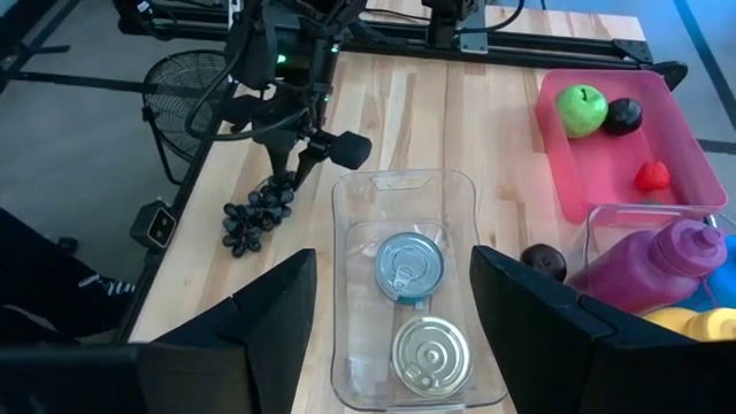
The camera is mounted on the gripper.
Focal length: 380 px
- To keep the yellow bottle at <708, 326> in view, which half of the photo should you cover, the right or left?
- left
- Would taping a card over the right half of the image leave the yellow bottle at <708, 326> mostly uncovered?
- no
